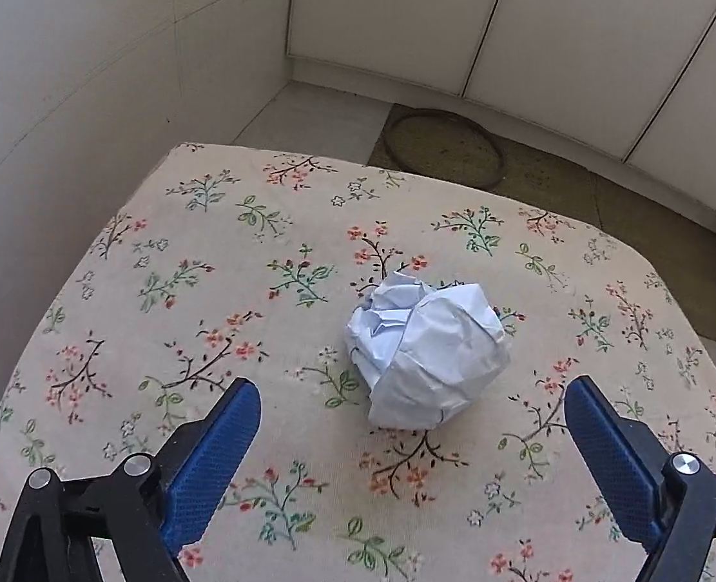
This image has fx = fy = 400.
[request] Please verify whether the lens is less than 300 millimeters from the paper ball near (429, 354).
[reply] yes
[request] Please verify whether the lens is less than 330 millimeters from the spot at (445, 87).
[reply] no
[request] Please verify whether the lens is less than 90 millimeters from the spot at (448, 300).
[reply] no
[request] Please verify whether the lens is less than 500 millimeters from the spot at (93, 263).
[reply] yes
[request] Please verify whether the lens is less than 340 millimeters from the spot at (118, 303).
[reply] yes
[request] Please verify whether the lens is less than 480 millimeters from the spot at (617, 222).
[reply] no
